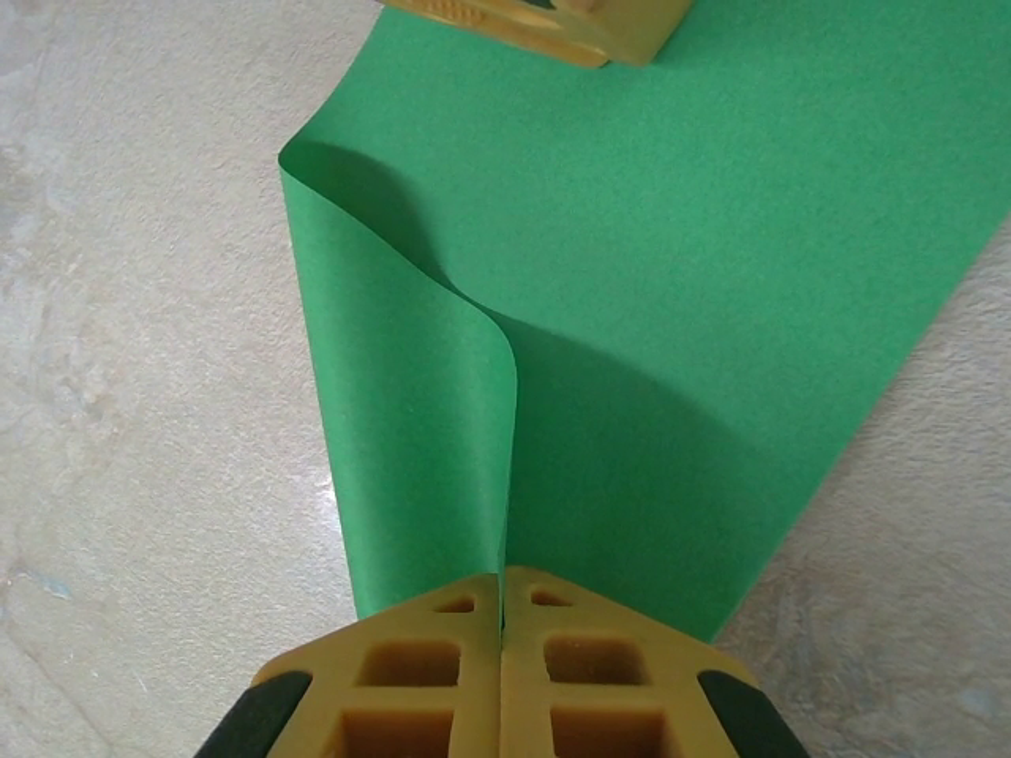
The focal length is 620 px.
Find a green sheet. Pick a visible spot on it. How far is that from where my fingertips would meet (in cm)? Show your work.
Where the fingertips would meet: pixel (506, 599), depth ≈ 9.4 cm
Green sheet: pixel (616, 299), depth ≈ 8.8 cm
Forward = object depth - fingertip depth = 8.8 - 9.4 = -0.6 cm
Right of the fingertips ≈ 1.6 cm
Down from the fingertips ≈ -4.5 cm
Distance = √(forward² + right² + down²) = √((-0.6)² + 1.6² + (-4.5)²) = 4.8 cm
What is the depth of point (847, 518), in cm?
7.9
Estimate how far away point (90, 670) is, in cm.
13.0
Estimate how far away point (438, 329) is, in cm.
9.9
